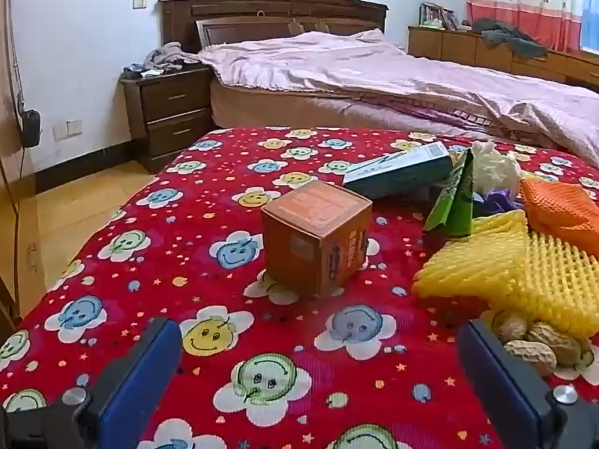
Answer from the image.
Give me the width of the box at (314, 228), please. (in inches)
2.3 in
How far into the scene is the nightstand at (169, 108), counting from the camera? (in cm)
163.6 cm
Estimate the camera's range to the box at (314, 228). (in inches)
6.9 in
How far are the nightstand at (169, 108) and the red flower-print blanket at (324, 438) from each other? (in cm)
182.3 cm
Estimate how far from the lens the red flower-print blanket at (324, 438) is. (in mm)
121 mm
